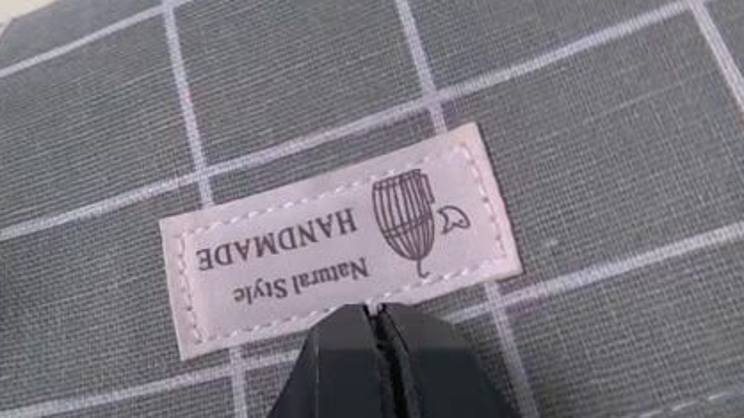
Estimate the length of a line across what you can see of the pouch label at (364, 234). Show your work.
Actual size ~ 5.3 cm
Edge pixels: (167, 291), (501, 196)
Size in the image = sqrt((501 - 167)**2 + (291 - 196)**2) = 347 px
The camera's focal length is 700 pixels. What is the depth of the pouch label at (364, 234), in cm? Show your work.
Depth = focal length * actual size / size in the image = 700 * 5.3 / 347 = 10.7 cm
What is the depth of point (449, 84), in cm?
11.0
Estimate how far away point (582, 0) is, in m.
0.11
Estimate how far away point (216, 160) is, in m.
0.12
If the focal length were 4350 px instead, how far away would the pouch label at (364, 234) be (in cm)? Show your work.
Depth = focal length * actual size / size in the image = 4350 * 5.3 / 347 = 66.4 cm
